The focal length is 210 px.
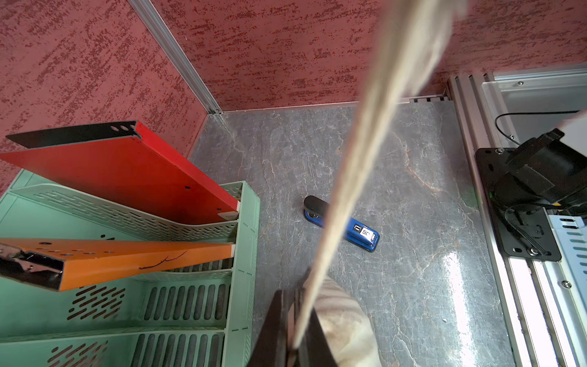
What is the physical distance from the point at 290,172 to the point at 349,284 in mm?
267

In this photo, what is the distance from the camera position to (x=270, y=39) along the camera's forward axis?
1.744 feet

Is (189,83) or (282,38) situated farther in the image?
(189,83)

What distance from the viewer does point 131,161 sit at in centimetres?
24.3

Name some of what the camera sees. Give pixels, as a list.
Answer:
- bag (342, 320)
- cream cord (356, 178)

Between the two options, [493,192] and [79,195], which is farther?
[493,192]

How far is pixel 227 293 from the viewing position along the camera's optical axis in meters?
0.41

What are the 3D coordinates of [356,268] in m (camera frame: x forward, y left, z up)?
(0.383, -0.120, -0.151)

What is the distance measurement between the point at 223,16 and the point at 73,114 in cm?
37.7

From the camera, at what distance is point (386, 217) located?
411mm

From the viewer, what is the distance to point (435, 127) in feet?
1.57

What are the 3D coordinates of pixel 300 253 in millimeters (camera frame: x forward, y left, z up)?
(420, -19, -136)

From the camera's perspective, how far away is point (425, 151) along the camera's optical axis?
0.46m

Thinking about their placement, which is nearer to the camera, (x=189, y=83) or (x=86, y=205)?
(x=86, y=205)

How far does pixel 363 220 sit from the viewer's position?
0.42 m

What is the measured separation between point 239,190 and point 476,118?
551 millimetres

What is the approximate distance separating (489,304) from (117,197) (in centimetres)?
60.5

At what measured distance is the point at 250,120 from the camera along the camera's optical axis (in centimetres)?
64.9
